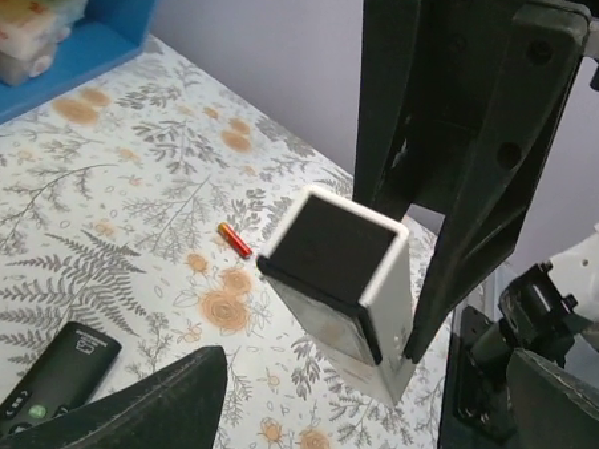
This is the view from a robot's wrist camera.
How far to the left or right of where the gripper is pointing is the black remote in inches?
7.6 inches to the left or so.
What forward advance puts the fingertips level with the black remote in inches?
Approx. 3.6 inches.
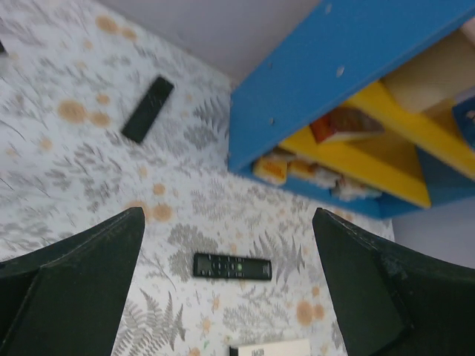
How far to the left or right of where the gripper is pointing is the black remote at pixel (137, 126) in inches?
6.1 inches to the left or so.
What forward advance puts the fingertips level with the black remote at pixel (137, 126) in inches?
Approx. 11.4 inches.
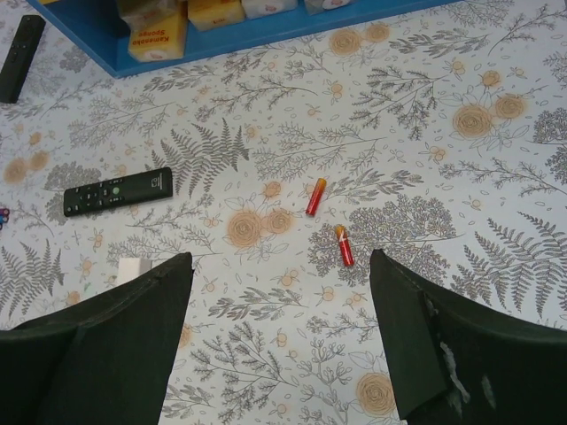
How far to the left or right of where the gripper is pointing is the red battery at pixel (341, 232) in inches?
2.5 inches to the right or so.
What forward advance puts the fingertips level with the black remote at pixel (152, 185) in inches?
Approx. 8.8 inches.
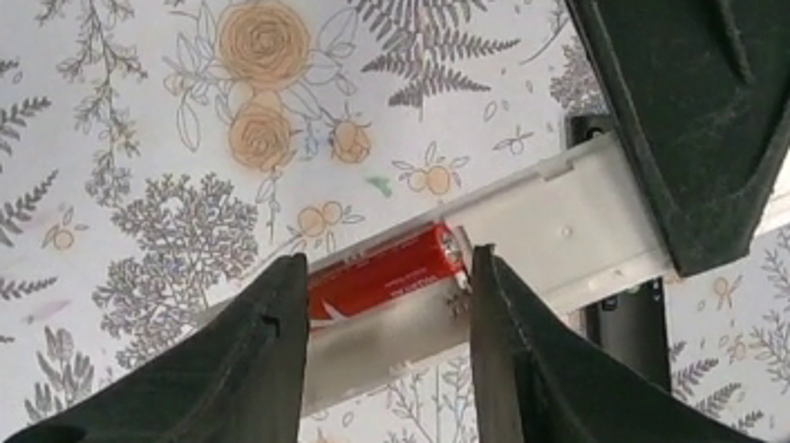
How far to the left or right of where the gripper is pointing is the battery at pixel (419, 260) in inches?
0.2 inches to the right or so.
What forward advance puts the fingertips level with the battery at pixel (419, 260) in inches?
Approx. 0.6 inches.
